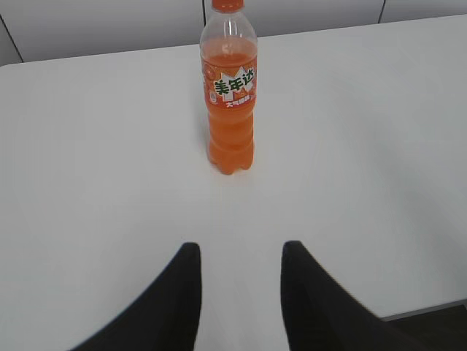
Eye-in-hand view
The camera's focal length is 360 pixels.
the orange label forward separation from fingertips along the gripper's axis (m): 0.28
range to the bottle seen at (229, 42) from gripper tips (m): 0.28
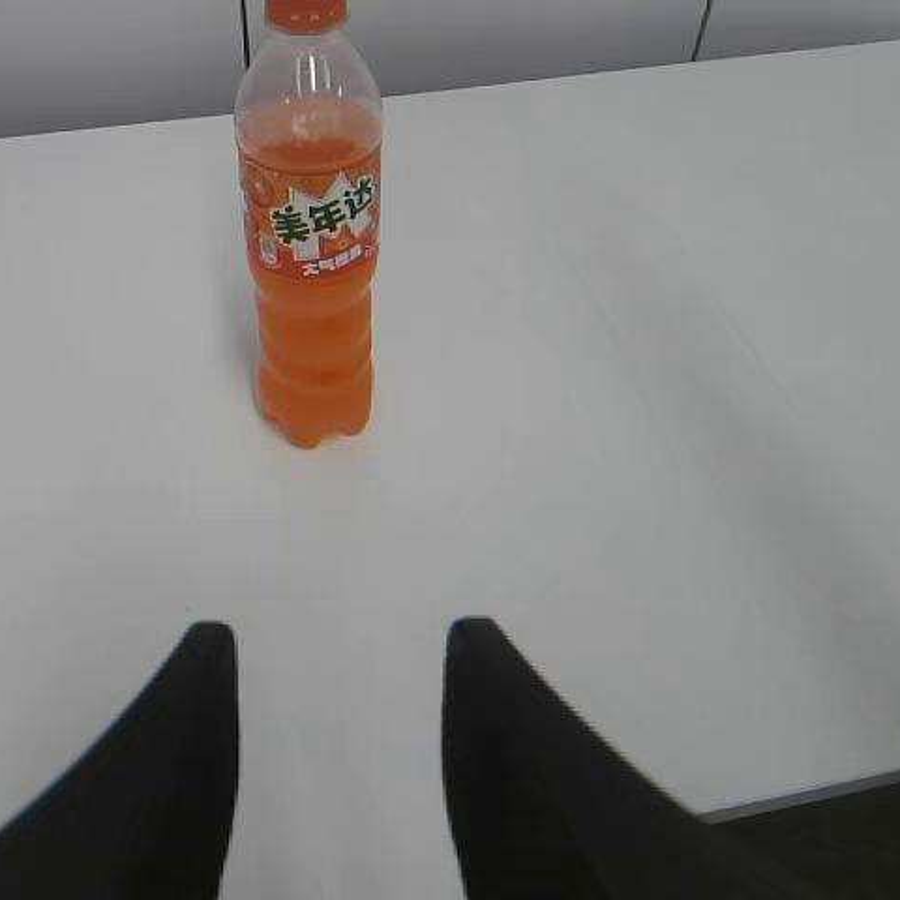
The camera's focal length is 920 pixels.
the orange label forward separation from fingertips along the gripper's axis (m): 0.28
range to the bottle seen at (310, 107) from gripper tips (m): 0.28
